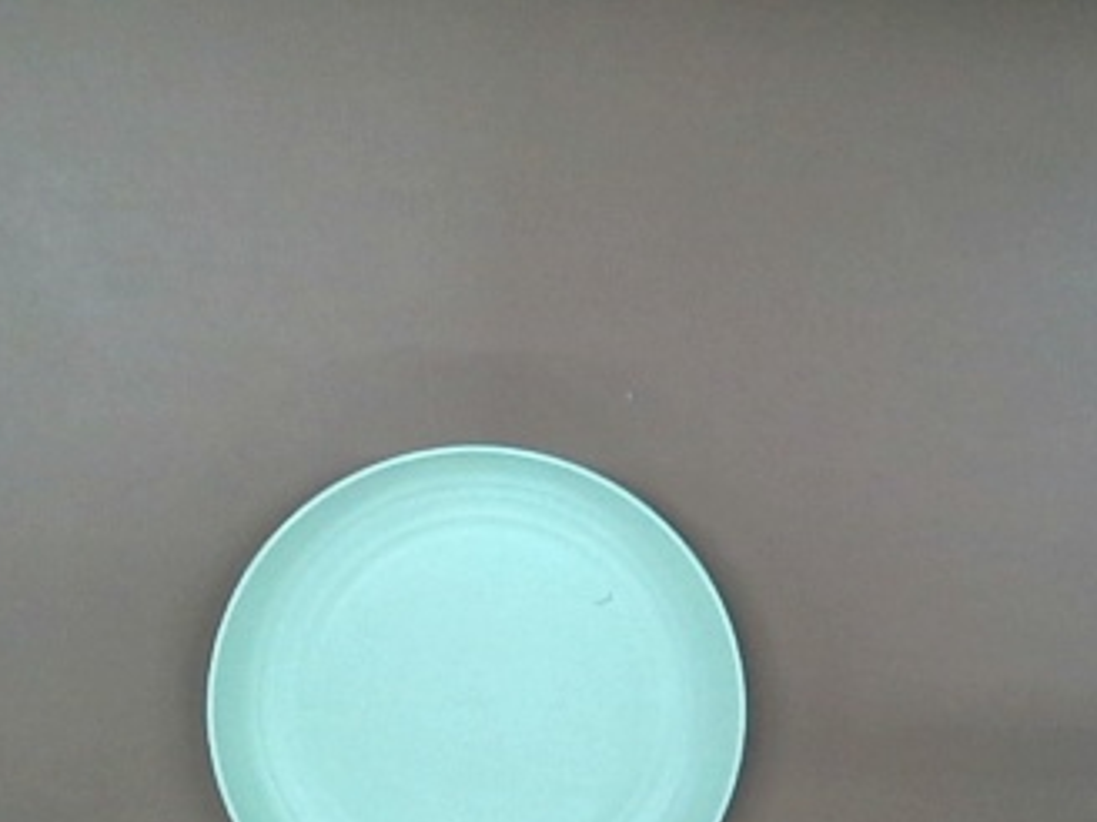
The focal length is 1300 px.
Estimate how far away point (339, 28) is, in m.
0.55
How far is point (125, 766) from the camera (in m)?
0.57
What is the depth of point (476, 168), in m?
0.55
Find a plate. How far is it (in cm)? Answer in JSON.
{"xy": [483, 679], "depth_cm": 56.1}
